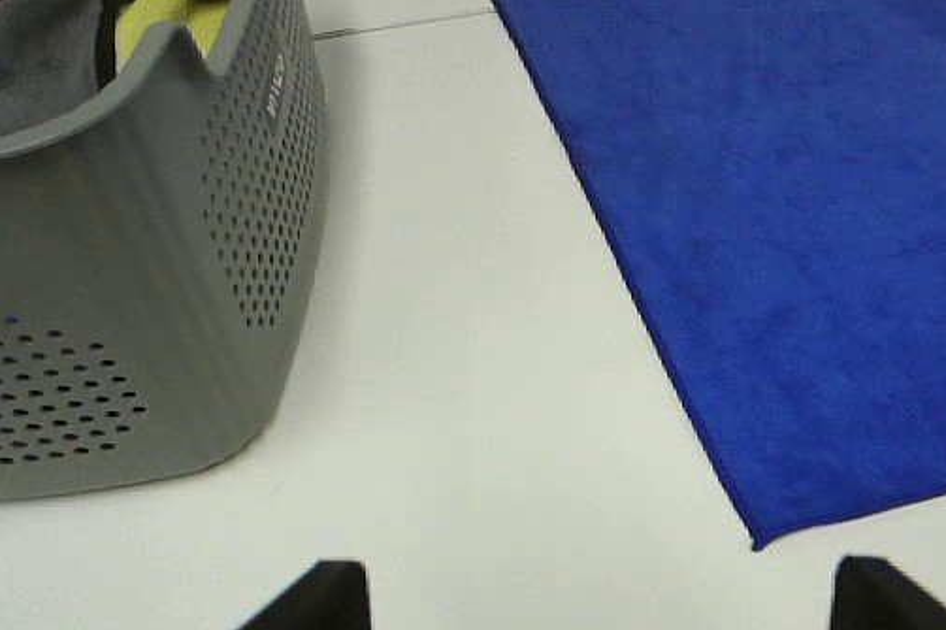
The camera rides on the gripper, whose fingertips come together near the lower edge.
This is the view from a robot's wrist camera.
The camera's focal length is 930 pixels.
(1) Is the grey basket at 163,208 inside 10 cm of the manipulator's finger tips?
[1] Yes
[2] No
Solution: [2] No
